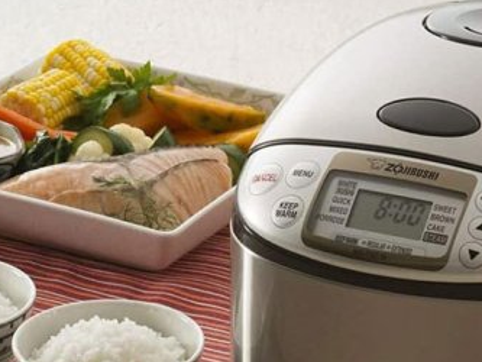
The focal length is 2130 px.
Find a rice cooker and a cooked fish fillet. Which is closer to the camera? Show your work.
Rice cooker: pixel (474, 239), depth ≈ 117.8 cm
Cooked fish fillet: pixel (133, 186), depth ≈ 154.8 cm
Comparison: 117.8 < 154.8
Closer: rice cooker
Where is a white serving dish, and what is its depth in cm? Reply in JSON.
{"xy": [48, 213], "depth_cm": 153.8}
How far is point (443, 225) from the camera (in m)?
1.184
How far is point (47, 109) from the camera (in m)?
1.734
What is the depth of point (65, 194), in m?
1.547
